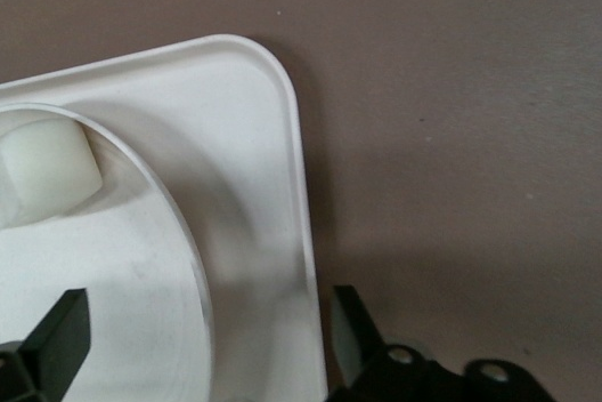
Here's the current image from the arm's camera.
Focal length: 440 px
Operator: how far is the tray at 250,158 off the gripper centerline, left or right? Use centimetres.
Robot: I'd say 1.6 centimetres right.
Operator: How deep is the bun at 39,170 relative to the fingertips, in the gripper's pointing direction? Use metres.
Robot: 0.033 metres or so.
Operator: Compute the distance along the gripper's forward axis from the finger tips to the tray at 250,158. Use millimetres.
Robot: Still 34 millimetres.
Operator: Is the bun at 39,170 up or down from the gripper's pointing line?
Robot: Go up.
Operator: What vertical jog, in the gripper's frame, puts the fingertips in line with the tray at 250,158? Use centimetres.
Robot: The gripper should go 4.7 centimetres up.
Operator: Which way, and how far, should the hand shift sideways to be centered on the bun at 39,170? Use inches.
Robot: Looks like 3.0 inches left.
